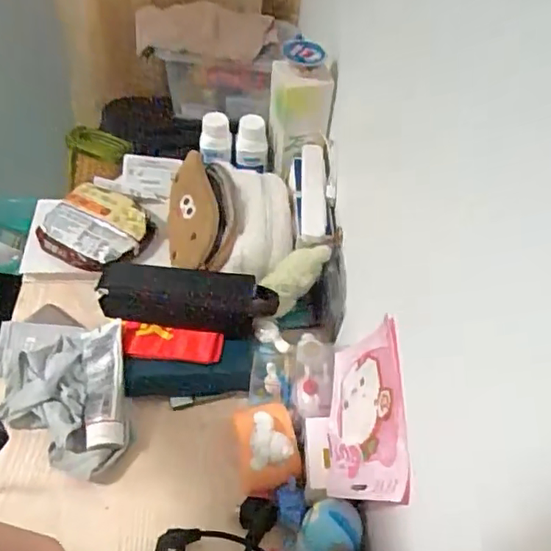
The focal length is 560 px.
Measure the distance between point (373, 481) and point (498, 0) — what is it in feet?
2.031

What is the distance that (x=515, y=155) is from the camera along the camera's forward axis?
2.321ft

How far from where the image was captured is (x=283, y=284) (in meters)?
0.716

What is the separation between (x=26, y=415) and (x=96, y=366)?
0.320ft

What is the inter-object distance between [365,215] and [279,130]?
18.8 cm

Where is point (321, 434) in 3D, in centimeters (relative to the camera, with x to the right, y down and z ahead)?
(5.1, 17.4, 60.4)

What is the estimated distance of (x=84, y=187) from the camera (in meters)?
0.848

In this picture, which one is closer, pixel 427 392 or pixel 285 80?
pixel 285 80

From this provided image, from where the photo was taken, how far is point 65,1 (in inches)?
46.42

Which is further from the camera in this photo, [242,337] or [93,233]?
[93,233]

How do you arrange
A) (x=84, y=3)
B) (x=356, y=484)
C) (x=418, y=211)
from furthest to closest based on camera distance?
1. (x=84, y=3)
2. (x=418, y=211)
3. (x=356, y=484)

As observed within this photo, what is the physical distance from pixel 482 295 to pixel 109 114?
3.048 feet

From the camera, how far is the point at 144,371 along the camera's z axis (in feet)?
2.261

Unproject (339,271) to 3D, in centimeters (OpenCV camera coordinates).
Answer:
(8.3, -0.5, 72.9)

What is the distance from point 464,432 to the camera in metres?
0.945

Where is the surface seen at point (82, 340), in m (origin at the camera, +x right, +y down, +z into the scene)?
(-0.248, 0.083, 0.714)

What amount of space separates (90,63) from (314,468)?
103.6 cm

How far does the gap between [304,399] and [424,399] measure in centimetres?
41.5

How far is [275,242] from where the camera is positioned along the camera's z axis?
0.770 meters

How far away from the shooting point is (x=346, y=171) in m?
0.842

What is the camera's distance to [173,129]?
126.9 cm

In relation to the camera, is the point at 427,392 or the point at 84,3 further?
the point at 84,3

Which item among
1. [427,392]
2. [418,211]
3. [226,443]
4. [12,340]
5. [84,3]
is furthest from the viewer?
[84,3]
